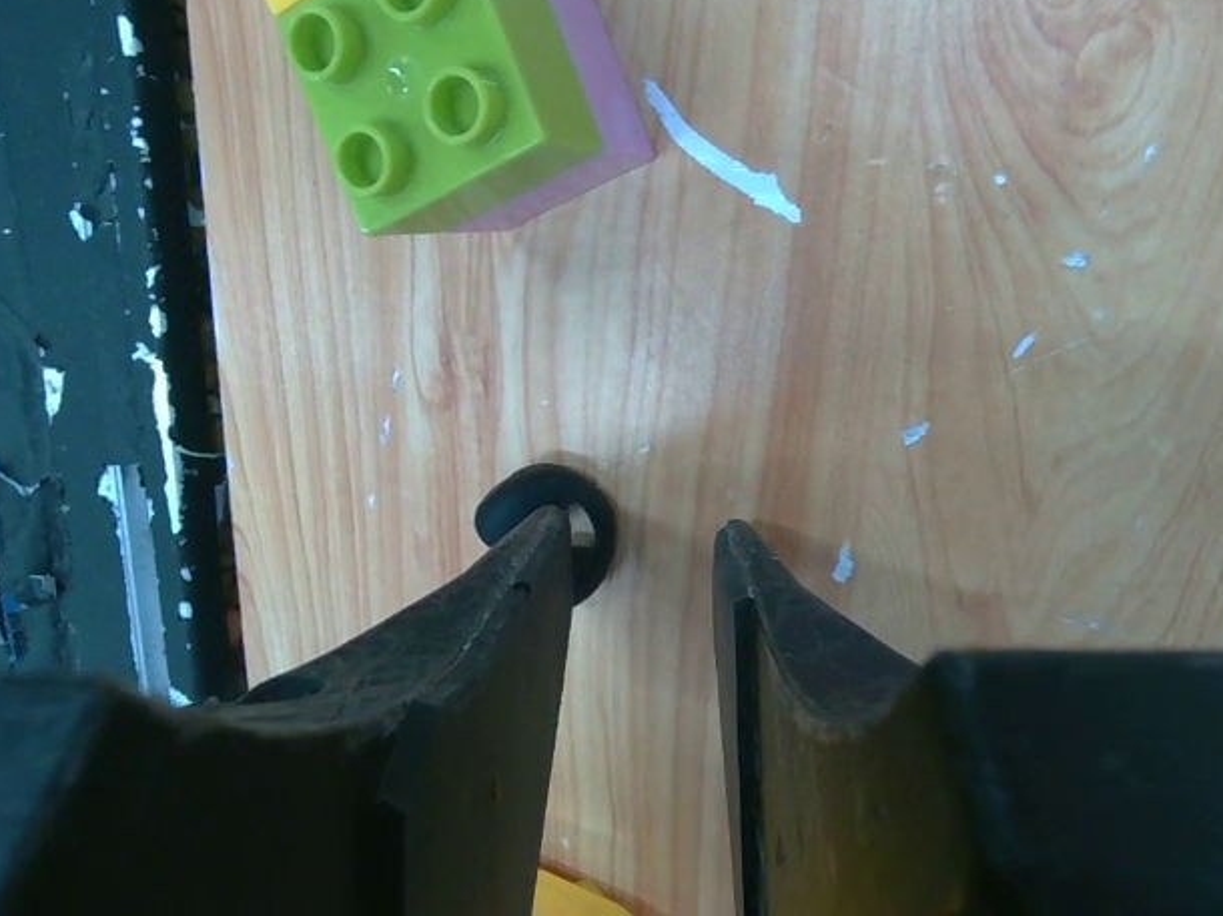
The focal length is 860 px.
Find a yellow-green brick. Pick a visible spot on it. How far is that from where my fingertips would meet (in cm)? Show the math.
Where the fingertips would meet: pixel (638, 534), depth ≈ 14.9 cm
Yellow-green brick: pixel (424, 39), depth ≈ 10.8 cm
Forward = object depth - fingertip depth = 10.8 - 14.9 = -4.1 cm
Right of the fingertips ≈ -2.6 cm
Down from the fingertips ≈ -6.8 cm
Total distance = √(forward² + right² + down²) = √((-4.1)² + (-2.6)² + (-6.8)²) = 8.4 cm
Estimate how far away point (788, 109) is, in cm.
13.3
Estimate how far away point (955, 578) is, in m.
0.141
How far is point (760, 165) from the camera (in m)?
0.136
